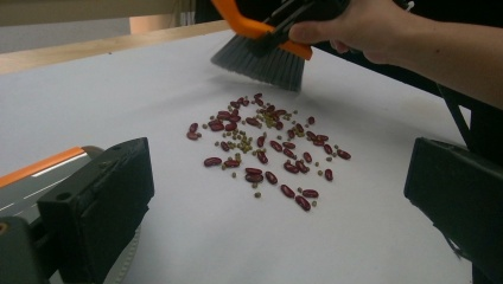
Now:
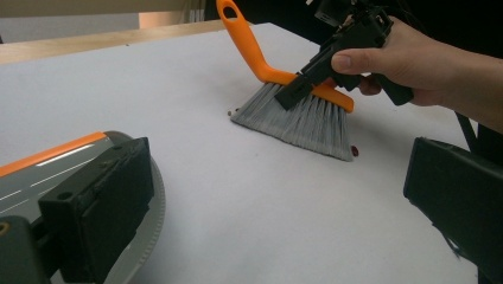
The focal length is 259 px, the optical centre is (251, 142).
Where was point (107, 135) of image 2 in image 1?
[84, 150]
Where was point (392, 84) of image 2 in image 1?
moved
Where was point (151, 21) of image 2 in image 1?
[142, 26]
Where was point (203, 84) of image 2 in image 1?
[188, 91]
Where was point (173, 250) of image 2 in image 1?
[152, 271]
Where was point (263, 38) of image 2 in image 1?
hidden
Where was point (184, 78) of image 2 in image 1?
[169, 85]
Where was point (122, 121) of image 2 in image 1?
[102, 134]
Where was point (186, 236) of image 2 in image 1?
[167, 255]
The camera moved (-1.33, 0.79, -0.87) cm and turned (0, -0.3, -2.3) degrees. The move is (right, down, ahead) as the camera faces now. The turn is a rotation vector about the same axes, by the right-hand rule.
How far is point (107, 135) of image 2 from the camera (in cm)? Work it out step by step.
Match in image 1: (84, 150)
Lens distortion: small
Without the rotation = (84, 150) rotated by (0, 0.3, 2.3) degrees = (86, 143)
Shift in x = 86 - 107 = -21 px
Pixels from centre = 86 - 251 = -165 px
Depth = (focal length * move right - pixels from centre * move ahead) / shift = (259 * (-1.33) - (-165) * (-0.87)) / (-21) = (-344.47 - 143.55) / (-21) = -488.02 / (-21) = 23.2 cm
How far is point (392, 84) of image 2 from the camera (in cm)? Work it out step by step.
Match in image 1: it moved, so can't triangulate
Estimated depth ≈ 28.0 cm
